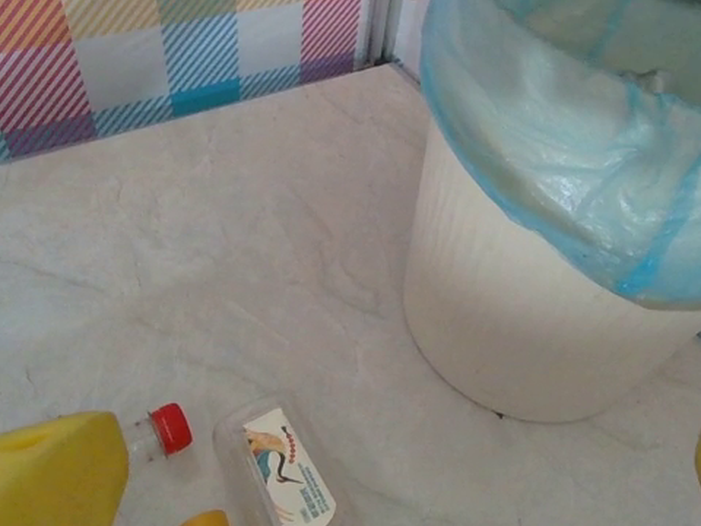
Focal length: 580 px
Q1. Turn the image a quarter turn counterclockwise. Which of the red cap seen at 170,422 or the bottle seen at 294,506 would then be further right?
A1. the bottle

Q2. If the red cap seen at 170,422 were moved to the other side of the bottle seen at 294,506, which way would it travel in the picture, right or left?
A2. right

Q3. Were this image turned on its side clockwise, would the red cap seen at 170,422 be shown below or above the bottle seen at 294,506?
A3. above

